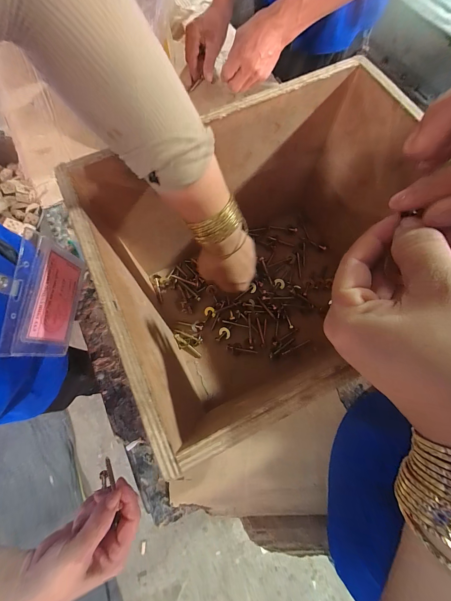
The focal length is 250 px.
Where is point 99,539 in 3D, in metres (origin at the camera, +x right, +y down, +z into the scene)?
(-0.120, 0.227, 0.238)

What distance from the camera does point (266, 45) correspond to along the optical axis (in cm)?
46.7

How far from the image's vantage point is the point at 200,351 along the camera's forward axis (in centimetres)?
39.1

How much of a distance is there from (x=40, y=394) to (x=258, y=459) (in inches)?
14.33

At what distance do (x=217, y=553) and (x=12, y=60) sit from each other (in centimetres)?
174.1

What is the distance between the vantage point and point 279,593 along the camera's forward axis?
906mm

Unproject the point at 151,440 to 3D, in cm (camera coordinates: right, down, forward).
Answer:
(-4.4, 8.4, 15.1)

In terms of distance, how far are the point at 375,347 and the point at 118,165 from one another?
253 millimetres

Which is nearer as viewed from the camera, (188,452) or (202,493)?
(188,452)

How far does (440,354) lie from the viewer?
10.2cm

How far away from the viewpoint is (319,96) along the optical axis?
265mm

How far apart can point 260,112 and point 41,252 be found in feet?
0.79

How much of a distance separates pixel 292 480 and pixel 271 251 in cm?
34.7

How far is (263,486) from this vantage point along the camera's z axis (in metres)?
0.35

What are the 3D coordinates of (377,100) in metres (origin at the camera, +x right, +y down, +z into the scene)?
(0.153, -0.201, 0.253)

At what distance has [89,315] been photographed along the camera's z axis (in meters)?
0.43

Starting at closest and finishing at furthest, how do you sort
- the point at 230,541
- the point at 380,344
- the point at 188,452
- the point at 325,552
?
the point at 380,344, the point at 188,452, the point at 325,552, the point at 230,541

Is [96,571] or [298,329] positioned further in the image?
[298,329]

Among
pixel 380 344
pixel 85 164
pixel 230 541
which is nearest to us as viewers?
pixel 380 344

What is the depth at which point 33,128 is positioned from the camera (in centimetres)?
55.8

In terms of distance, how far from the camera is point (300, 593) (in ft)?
3.20

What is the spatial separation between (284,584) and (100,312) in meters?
1.21

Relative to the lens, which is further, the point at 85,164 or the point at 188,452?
the point at 85,164
